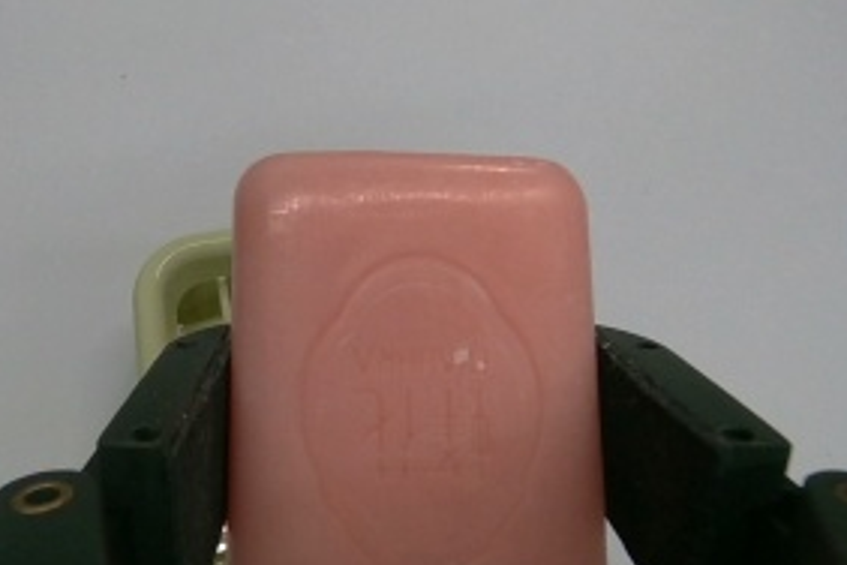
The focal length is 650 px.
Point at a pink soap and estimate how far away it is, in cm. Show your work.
Pixel: (415, 494)
Edges: (232, 425), (596, 425)
Size in the image = 596 - 232 = 364 px
Real size ≈ 4.7 cm
Distance = focal length × real size / size in the image = 650 × 4.7 / 364 = 8.4 cm
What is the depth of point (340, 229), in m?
0.085
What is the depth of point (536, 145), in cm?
25.8
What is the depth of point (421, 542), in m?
0.080
